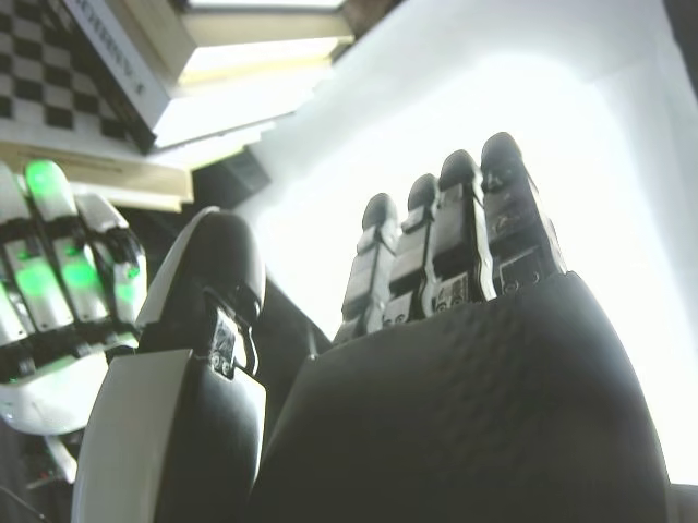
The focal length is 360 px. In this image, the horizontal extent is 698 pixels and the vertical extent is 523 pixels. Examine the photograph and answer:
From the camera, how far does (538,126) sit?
1.371 feet

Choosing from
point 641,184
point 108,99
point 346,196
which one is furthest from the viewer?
point 346,196

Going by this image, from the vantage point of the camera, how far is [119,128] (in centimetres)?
25.2

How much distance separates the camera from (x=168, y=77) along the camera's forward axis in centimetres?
21.3

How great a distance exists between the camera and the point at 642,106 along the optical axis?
0.37 meters

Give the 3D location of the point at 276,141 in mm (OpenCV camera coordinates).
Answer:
(-161, -227, 597)

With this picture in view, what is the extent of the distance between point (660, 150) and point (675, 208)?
7.2 cm

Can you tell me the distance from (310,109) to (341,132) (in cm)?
5.8

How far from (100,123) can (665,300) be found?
0.63 m

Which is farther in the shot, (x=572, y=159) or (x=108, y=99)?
(x=572, y=159)

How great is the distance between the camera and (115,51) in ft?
0.70

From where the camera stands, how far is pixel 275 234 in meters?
0.73

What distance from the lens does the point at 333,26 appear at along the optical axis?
290 mm

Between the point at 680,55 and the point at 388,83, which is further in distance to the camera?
the point at 388,83

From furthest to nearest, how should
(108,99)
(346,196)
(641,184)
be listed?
(346,196)
(641,184)
(108,99)

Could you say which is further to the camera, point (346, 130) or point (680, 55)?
point (346, 130)

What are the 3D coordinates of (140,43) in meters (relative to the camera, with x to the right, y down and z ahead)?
(-0.136, -0.137, 0.206)

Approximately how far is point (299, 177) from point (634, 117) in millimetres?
471

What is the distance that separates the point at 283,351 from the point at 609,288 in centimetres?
70.0

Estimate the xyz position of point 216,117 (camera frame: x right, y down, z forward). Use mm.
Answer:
(-121, -124, 276)

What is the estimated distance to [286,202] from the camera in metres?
0.67

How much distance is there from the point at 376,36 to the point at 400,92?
6.9 cm

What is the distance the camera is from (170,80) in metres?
0.21
